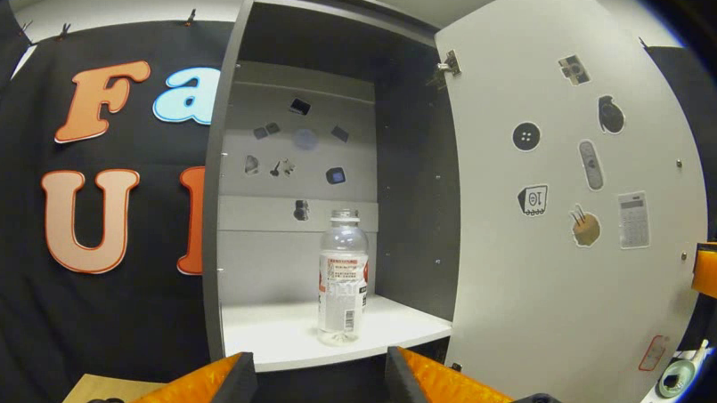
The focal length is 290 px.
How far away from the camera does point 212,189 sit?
246 mm

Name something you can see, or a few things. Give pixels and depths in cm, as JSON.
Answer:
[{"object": "shelf", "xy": [284, 337], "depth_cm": 34.1}, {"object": "cabinet", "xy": [231, 169], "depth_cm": 53.3}]

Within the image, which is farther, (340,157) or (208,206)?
(340,157)

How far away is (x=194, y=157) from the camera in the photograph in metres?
0.647

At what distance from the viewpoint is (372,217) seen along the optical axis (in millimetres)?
656

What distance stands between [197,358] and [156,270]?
0.987ft

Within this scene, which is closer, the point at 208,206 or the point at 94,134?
the point at 208,206

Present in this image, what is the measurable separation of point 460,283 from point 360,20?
52.5 cm

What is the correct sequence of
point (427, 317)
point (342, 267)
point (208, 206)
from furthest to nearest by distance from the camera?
point (427, 317)
point (342, 267)
point (208, 206)

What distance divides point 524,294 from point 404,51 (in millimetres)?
536

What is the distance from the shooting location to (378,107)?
0.696 metres

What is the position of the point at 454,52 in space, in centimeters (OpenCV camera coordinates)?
(18.5, -30.9, 43.6)

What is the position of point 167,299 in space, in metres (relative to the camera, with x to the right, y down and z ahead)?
(-0.471, 0.273, 0.555)

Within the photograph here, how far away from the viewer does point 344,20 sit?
41.1 centimetres

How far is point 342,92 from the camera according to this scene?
684 millimetres

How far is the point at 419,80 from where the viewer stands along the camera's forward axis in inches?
21.45

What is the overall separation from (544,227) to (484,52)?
320 mm

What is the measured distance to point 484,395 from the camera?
8.3 cm
